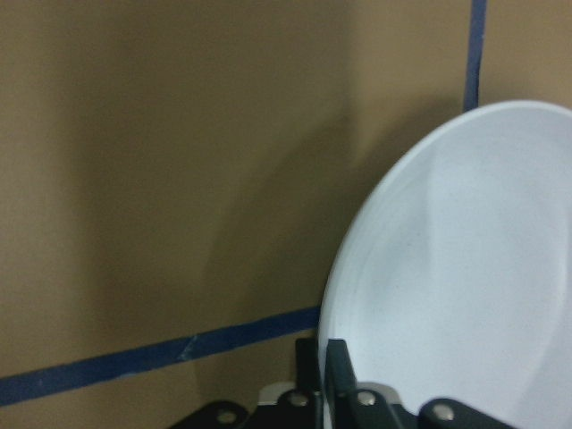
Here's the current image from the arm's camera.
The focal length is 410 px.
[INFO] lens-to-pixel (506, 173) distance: 19.9 centimetres
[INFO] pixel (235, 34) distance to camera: 14.2 centimetres
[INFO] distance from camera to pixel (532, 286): 22.8 centimetres
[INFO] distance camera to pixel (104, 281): 13.8 centimetres
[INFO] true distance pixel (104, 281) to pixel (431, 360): 15.7 centimetres
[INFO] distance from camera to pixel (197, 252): 15.1 centimetres
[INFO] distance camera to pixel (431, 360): 20.6 centimetres
